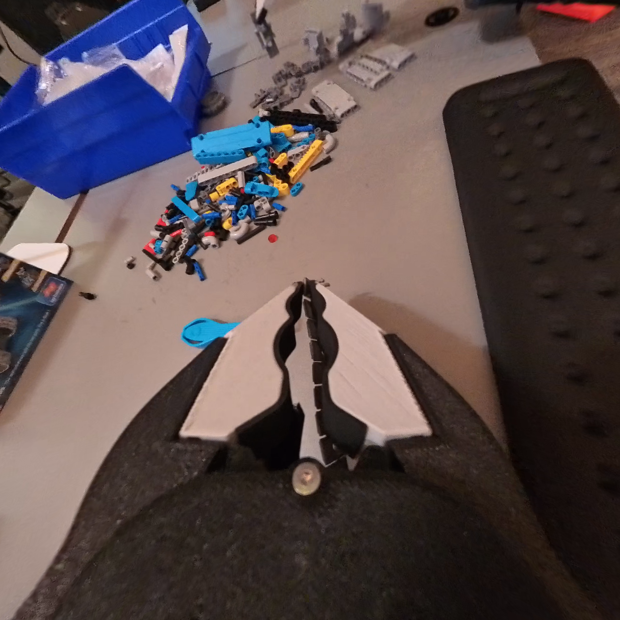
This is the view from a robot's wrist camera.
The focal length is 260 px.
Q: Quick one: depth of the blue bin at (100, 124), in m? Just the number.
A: 0.317
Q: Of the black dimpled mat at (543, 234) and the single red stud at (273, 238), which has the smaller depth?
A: black dimpled mat
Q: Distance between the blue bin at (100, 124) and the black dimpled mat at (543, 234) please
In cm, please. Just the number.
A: 46.2
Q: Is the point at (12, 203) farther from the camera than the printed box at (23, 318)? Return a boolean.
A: True
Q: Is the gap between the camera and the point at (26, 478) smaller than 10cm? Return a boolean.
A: False
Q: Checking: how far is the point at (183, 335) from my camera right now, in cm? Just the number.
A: 22.6
